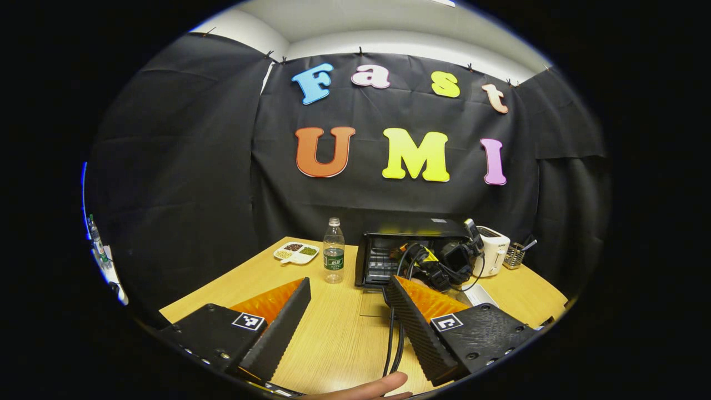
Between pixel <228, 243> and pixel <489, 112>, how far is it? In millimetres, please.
1578
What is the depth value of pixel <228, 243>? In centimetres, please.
66.9
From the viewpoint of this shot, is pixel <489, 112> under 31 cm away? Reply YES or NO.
NO
